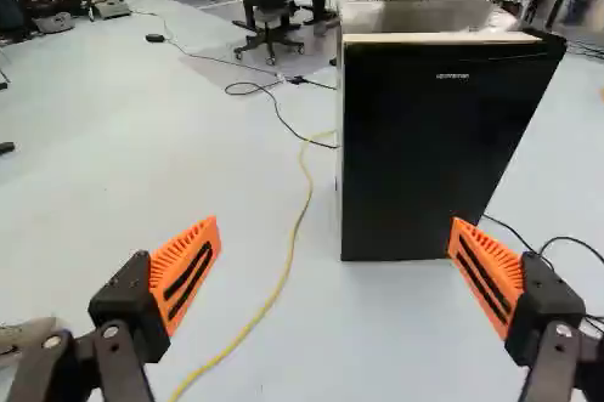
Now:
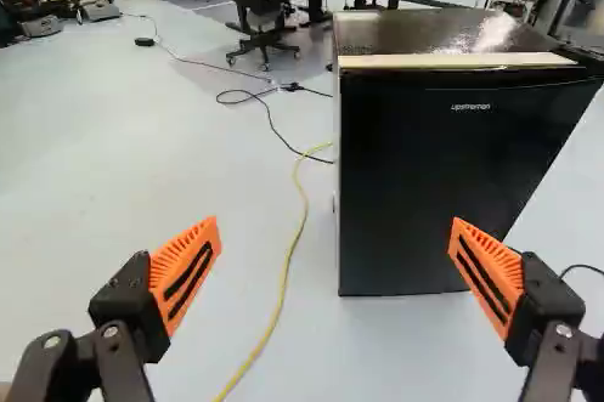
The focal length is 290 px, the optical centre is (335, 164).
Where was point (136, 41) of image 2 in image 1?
[147, 37]
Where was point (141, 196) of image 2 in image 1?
[158, 175]
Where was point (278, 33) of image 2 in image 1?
[284, 30]
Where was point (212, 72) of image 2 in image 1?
[220, 66]
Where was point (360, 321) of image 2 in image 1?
[360, 281]
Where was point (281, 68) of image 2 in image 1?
[286, 62]
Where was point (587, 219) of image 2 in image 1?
[572, 198]
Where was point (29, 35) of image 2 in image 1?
[44, 31]
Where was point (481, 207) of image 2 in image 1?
[466, 171]
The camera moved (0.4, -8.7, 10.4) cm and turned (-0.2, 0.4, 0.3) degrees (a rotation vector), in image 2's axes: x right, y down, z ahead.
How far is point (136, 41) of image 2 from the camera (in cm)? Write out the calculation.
In image 1: (147, 37)
Lens distortion: small
Corrected for the turn = (147, 37) rotated by (0.2, -0.4, -0.3) degrees = (143, 36)
Shift in x = 143 − 136 = 7 px, too small to triangulate
Depth by eye ≈ 286.2 cm
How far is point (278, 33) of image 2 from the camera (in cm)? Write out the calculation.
In image 1: (284, 30)
Lens distortion: small
Corrected for the turn = (284, 30) rotated by (0.2, -0.4, -0.3) degrees = (281, 29)
Shift in y = 29 − 33 = -4 px, too small to triangulate
Depth by eye ≈ 286.8 cm
